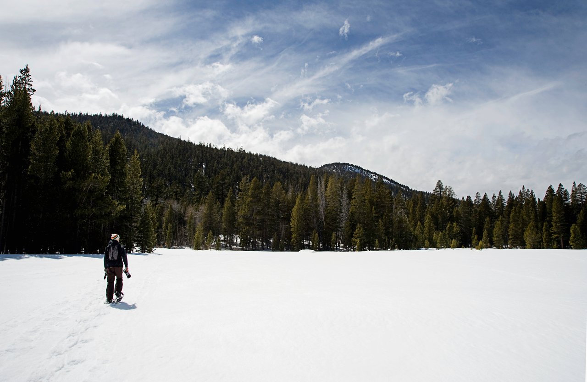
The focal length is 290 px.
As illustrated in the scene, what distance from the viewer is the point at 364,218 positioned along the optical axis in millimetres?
54938

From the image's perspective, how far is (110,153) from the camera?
33.8 m

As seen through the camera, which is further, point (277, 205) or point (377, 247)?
point (277, 205)

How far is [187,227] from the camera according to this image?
73062 mm

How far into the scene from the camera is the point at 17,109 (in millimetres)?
23391

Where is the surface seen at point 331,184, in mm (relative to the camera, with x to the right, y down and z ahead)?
(8333, -1465, 63625)

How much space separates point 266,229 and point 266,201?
5.91 metres

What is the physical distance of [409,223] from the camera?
219 ft

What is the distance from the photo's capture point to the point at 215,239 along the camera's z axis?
70.7 m

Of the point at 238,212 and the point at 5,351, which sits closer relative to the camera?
the point at 5,351

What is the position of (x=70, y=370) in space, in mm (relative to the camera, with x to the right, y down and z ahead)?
(-3729, 3001, 4828)

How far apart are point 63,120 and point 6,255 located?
17.0m

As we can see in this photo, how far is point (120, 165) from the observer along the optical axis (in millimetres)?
33750

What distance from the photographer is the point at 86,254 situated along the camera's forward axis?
24094 mm

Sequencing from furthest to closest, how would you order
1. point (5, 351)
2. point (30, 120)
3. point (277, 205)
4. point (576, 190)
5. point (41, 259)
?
point (576, 190)
point (277, 205)
point (30, 120)
point (41, 259)
point (5, 351)

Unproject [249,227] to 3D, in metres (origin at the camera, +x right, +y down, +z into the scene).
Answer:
(-9.03, 7.44, 58.94)

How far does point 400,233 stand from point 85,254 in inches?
2080

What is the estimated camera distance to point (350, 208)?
193ft

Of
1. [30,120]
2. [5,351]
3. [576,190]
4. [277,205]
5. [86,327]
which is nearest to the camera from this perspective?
[5,351]

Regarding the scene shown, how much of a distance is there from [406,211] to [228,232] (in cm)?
4444

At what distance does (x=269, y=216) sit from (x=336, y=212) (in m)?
13.9

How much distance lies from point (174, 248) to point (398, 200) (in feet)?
175

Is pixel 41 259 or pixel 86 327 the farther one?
pixel 41 259
